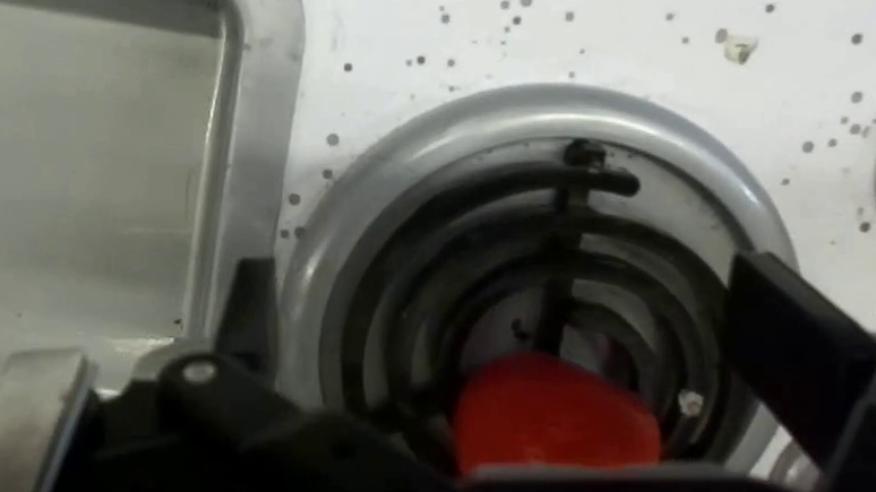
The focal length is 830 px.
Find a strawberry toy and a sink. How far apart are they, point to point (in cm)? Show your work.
Strawberry toy: at (556, 419), depth ≈ 18.2 cm
Sink: at (266, 44), depth ≈ 19.6 cm
Difference across the image ≈ 10.7 cm
Depth difference = 19.6 - 18.2 = 1.4 cm
Total distance = √(difference across the image² + depth difference²) = √(10.7² + 1.4²) = 10.8 cm
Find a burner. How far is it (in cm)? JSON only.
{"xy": [564, 109], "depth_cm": 19.9}
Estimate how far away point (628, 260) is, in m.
0.207
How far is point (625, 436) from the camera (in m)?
0.178
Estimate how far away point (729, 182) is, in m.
0.203
